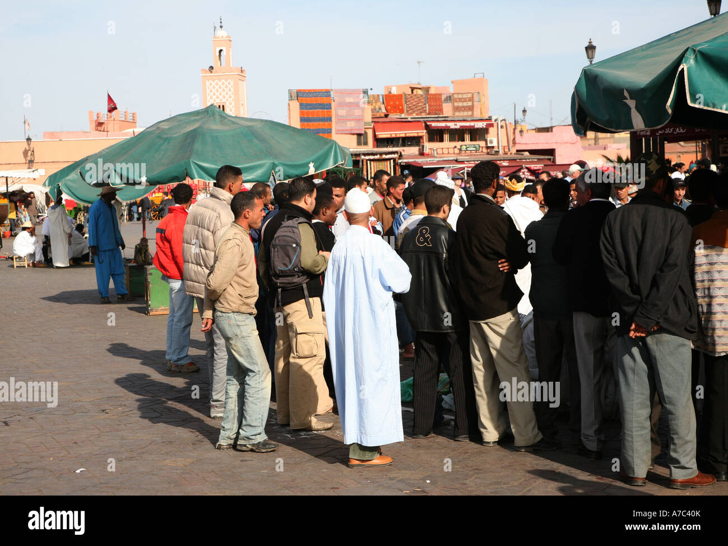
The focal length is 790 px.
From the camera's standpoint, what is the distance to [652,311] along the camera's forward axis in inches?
182

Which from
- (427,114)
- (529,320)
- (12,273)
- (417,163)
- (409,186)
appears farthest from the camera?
(427,114)

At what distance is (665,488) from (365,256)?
7.85 feet

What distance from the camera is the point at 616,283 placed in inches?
189

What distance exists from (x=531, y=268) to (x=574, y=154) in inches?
2426

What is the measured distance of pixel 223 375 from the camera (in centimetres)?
694

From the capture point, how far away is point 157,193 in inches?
1869

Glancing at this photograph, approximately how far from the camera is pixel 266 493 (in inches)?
195

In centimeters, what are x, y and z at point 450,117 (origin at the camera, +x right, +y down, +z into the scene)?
(674, -1206, 6128)

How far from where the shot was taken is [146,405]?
24.2 feet

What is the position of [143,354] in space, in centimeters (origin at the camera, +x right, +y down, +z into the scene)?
(-275, 101, 986)

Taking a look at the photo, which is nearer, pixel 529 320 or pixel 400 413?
pixel 400 413

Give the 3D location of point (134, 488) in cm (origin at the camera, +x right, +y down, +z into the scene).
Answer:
(-147, 138, 506)

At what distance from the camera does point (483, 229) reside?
5.74 meters

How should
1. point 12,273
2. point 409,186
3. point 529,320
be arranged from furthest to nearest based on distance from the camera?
point 12,273 > point 409,186 > point 529,320

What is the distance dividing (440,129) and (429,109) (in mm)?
2966

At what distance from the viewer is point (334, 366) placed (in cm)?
562

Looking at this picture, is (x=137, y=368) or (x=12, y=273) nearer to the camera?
(x=137, y=368)

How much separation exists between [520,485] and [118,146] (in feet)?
25.4

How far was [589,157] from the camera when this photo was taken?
2729 inches

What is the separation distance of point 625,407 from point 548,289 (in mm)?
1136

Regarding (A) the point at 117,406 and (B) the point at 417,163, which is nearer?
(A) the point at 117,406

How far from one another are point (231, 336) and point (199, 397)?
2.11 meters
